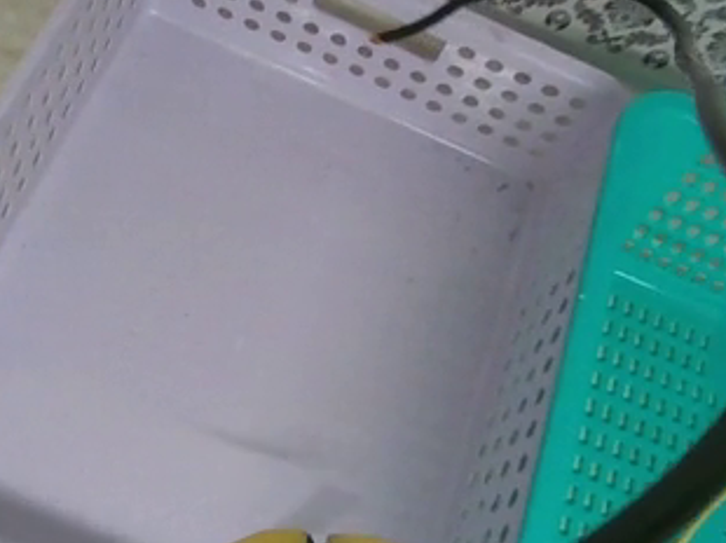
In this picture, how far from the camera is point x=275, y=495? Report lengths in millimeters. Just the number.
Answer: 404
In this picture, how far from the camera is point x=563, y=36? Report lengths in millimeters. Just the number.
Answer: 514
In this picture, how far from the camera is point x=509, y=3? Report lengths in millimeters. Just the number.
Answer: 501
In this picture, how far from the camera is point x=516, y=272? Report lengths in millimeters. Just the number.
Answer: 476
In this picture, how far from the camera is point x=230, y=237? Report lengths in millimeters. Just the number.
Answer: 445
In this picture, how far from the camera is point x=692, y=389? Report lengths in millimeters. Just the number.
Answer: 480
